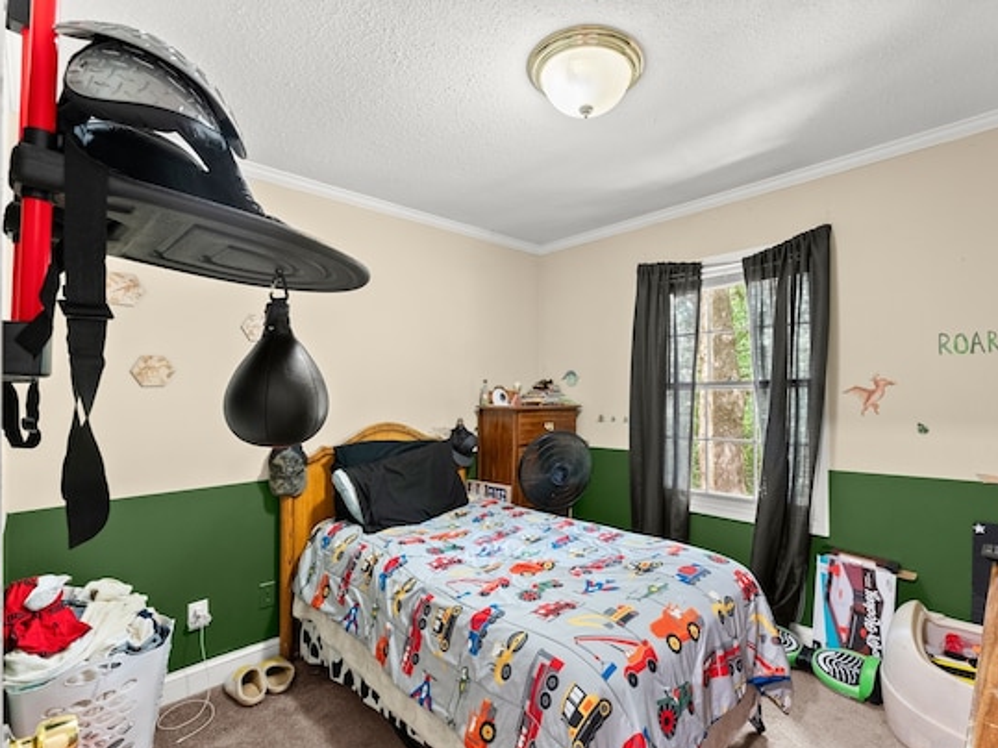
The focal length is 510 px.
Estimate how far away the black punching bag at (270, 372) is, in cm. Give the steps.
Endpoints: (273, 295), (273, 448)
True size ≈ 39.6 cm
Apparent size = 448 − 295 = 153 px
Depth = focal length × true size / apparent size = 510 × 39.6 / 153 = 132.0 cm
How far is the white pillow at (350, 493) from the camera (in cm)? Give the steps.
Endpoints: (336, 469), (361, 526)
True size ≈ 32.2 cm
Apparent size = √((361 − 336)² + (526 − 469)²) = 62 px
Depth = focal length × true size / apparent size = 510 × 32.2 / 62 = 264.9 cm
